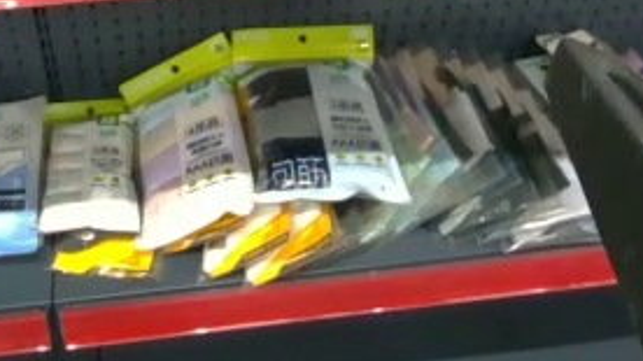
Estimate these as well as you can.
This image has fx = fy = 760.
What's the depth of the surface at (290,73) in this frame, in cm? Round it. Depth: 82 cm.
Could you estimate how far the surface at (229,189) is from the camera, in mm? 737 mm.
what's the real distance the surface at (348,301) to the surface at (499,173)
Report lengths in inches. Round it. 8 in
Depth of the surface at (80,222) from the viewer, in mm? Estimated at 752 mm.
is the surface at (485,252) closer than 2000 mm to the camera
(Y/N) Y
